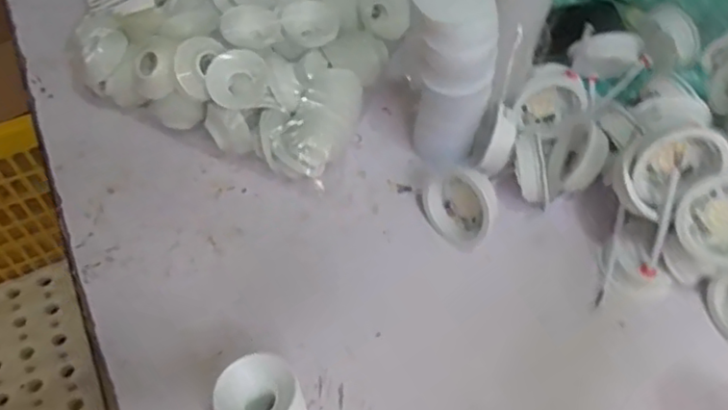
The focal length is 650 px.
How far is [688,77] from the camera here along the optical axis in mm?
637

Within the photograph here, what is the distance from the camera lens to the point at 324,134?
0.598m

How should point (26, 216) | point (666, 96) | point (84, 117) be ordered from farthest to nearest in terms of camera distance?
point (26, 216) > point (84, 117) > point (666, 96)

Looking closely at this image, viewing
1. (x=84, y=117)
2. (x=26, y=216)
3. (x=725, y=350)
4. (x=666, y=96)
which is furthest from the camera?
(x=26, y=216)

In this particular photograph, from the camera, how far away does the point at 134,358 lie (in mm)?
528

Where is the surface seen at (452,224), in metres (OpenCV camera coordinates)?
(0.081, 0.018, 0.594)

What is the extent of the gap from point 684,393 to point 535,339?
12.1 centimetres

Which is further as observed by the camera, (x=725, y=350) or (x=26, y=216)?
(x=26, y=216)

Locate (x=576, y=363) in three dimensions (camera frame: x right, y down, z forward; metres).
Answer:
(0.174, 0.130, 0.529)

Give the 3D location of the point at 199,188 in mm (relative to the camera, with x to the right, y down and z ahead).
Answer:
(-157, -16, 619)

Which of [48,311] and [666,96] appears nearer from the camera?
[666,96]

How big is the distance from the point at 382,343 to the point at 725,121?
40.1 centimetres

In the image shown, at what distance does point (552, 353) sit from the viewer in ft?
1.756

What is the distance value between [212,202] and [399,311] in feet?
0.680

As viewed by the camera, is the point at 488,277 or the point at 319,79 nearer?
the point at 488,277

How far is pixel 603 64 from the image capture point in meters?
0.673

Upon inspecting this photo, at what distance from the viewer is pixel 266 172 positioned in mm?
622

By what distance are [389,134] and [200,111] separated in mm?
189

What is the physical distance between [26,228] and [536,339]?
43.16 inches

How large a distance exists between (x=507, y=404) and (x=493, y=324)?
0.217ft

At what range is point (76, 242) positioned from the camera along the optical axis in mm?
583

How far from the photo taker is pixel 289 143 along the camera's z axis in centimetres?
59.4

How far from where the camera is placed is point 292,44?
65.3 cm
